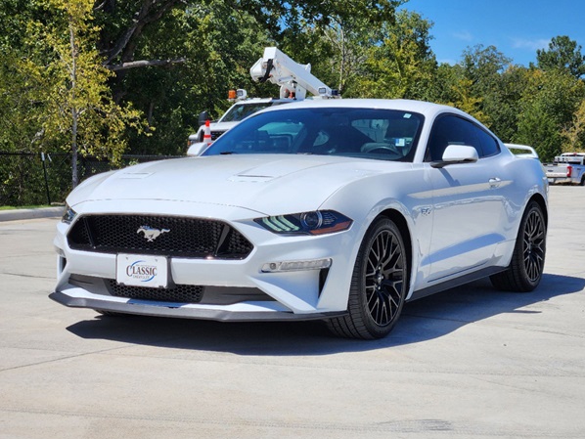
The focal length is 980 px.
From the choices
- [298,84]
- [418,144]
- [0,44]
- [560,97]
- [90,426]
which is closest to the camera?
[90,426]

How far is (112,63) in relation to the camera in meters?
33.6

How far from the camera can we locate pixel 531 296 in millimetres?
8624

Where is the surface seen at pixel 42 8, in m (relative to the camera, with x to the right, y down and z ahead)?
(-7.50, -6.34, 29.46)

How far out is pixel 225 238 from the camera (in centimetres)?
564

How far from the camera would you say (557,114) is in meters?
73.2

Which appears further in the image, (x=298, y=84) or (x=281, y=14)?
(x=281, y=14)

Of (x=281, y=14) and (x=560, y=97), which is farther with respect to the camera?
(x=560, y=97)

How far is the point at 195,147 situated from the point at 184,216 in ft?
8.25

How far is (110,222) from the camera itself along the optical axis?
19.7 ft

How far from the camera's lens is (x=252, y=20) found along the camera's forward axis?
59358 mm

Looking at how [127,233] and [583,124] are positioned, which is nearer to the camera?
[127,233]

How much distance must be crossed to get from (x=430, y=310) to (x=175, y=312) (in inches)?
105

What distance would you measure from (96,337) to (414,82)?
61555 millimetres

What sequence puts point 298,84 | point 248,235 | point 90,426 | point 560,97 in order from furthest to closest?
1. point 560,97
2. point 298,84
3. point 248,235
4. point 90,426

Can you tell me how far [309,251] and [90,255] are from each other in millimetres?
1361

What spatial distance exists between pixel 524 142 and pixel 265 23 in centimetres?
3408

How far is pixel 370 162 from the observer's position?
672 centimetres

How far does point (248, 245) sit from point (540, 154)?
5832cm

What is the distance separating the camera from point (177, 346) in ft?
19.5

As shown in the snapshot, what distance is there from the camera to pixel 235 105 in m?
22.0

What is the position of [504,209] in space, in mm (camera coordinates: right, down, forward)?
(1774, -82, 8202)

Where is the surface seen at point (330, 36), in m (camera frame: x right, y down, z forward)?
(2.70, -13.13, 70.33)
